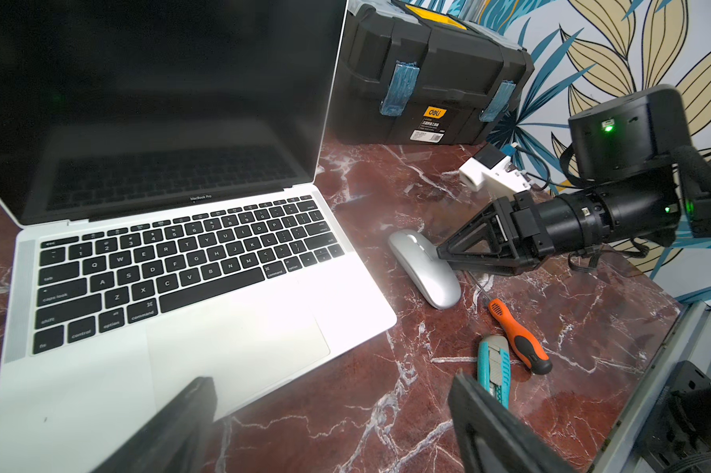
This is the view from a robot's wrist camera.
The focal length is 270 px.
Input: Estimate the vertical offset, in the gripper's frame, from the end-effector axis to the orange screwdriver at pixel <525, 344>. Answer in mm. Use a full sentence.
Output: In gripper coordinates, the vertical correction needed to align with the orange screwdriver at pixel <525, 344> is 149 mm down.
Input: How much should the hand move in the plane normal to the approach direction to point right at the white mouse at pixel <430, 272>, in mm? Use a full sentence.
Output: To center the white mouse at pixel <430, 272> on the tool axis, the gripper moves 121 mm right and 97 mm down.
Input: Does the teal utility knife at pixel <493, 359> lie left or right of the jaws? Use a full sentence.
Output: To bring the tool in line with the teal utility knife at pixel <493, 359>, nudge it right.
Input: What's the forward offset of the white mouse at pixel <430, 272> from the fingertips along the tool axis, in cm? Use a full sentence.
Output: The white mouse at pixel <430, 272> lies ahead of the gripper tips, along the gripper axis, by 20.8 cm.
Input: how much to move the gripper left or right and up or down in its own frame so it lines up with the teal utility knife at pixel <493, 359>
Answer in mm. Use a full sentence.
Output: To center the teal utility knife at pixel <493, 359> on the tool axis, the gripper moves 171 mm right and 148 mm down.
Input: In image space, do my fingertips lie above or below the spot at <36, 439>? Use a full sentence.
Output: In the image, the fingertips are above the spot at <36, 439>.
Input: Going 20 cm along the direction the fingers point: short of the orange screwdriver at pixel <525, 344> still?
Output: no
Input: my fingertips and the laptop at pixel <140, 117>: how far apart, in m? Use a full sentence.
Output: The gap between the jaw tips and the laptop at pixel <140, 117> is about 0.258 m.
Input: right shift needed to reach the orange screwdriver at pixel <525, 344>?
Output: yes
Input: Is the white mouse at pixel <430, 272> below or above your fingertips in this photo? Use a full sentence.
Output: The white mouse at pixel <430, 272> appears above the fingertips in the photo.
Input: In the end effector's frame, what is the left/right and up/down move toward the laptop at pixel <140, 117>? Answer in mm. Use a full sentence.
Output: To line the gripper up with the laptop at pixel <140, 117> in its own frame, it should move 165 mm left and 70 mm up.
